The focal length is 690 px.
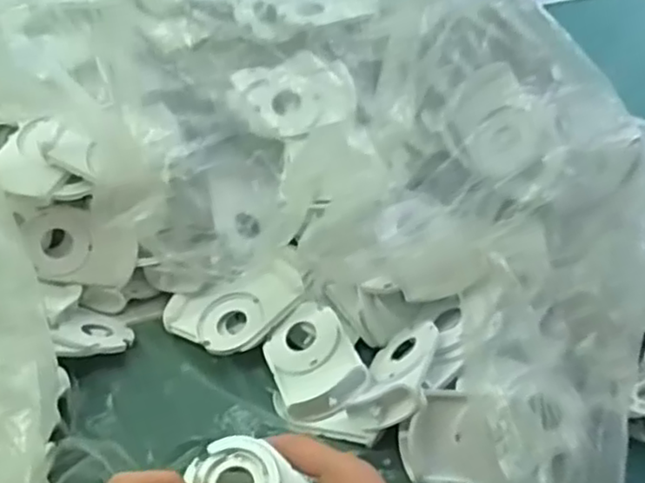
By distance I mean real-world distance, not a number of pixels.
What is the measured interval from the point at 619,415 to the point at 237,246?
293mm

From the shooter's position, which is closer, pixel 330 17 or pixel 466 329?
pixel 466 329

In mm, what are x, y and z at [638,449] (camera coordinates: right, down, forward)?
(199, 131, 433)

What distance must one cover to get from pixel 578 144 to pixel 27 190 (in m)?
0.398

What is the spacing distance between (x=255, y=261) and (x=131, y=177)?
11.0 cm

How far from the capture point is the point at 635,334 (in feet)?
1.516

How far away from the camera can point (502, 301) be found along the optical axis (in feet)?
1.475

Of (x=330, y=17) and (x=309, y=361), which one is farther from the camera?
(x=330, y=17)

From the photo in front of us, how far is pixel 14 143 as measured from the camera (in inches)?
20.86

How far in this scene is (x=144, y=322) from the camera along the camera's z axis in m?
0.542

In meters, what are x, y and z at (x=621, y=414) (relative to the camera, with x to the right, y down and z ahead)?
(0.193, 0.112, 0.444)

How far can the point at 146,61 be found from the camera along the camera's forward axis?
54.2 centimetres

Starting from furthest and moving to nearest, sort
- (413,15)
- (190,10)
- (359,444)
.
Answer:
(190,10) → (413,15) → (359,444)

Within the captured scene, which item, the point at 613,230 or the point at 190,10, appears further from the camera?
the point at 190,10

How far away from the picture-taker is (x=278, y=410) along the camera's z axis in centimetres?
46.9

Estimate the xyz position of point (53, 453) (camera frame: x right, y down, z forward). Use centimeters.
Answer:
(-17.4, 13.7, 44.4)

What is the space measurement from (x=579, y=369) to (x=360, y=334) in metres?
0.153

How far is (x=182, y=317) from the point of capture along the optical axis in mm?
521

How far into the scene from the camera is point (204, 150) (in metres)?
0.567

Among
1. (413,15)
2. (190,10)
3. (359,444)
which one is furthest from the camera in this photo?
(190,10)

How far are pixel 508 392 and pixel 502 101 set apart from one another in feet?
0.707

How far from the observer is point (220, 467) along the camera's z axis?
14.94 inches

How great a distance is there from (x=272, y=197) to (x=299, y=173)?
0.170 ft
